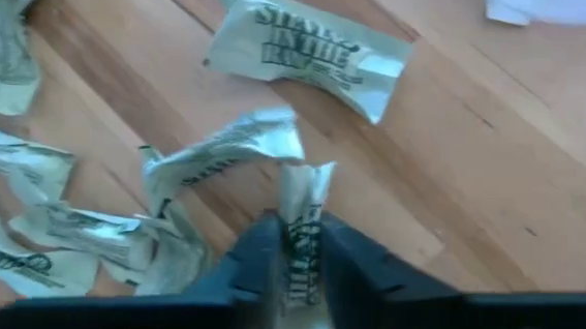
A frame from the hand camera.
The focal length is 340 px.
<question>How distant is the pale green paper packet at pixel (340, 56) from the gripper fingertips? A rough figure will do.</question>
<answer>5 centimeters</answer>
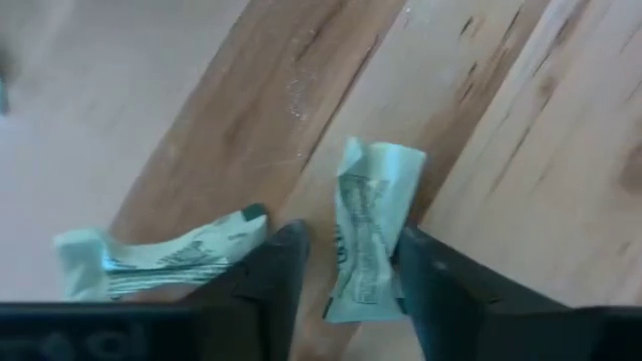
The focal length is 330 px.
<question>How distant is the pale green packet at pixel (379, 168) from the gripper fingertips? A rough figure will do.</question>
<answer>3 centimeters</answer>
